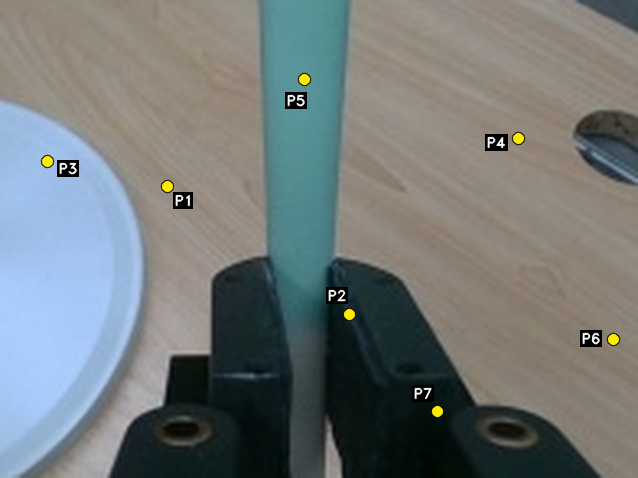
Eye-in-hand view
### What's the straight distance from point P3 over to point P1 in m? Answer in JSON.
{"estimate_m": 0.056}

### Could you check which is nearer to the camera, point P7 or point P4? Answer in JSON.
{"estimate": "point P7"}

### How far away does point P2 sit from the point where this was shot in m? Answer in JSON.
{"estimate_m": 0.091}

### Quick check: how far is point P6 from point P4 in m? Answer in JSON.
{"estimate_m": 0.114}

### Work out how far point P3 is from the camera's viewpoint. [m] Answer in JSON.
{"estimate_m": 0.313}

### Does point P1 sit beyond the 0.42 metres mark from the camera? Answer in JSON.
{"estimate": false}

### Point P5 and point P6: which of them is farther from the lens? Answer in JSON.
{"estimate": "point P6"}

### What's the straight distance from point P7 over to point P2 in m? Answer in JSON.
{"estimate_m": 0.019}

